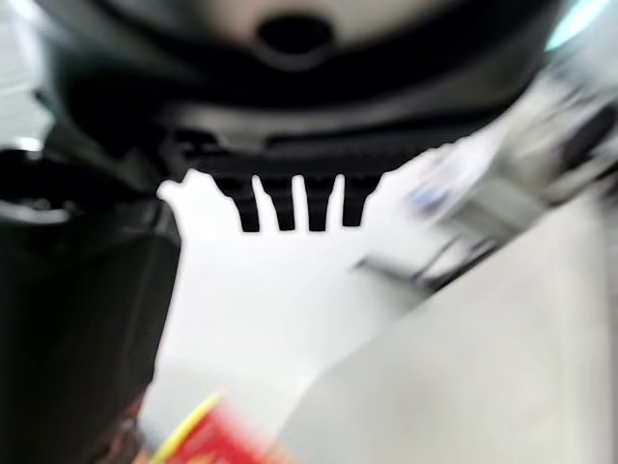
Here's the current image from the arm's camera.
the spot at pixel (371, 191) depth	10.4 cm
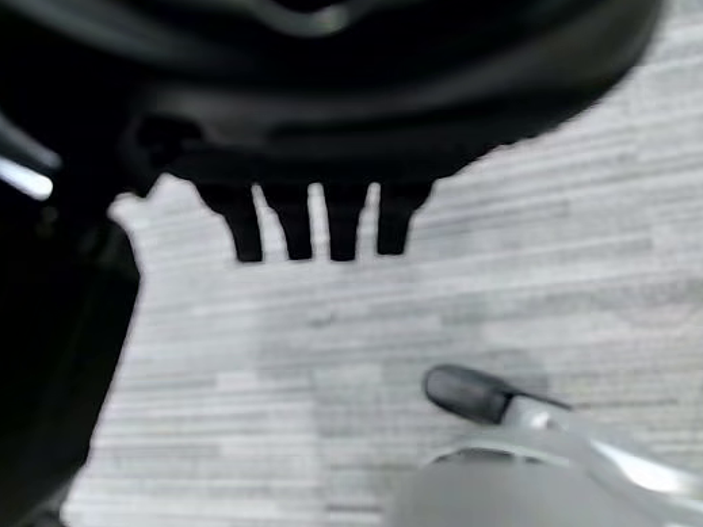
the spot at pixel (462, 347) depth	59.9 cm
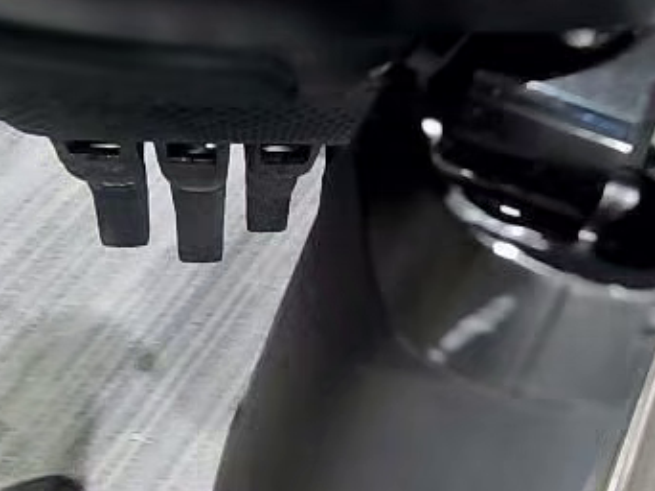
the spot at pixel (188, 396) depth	62.6 cm
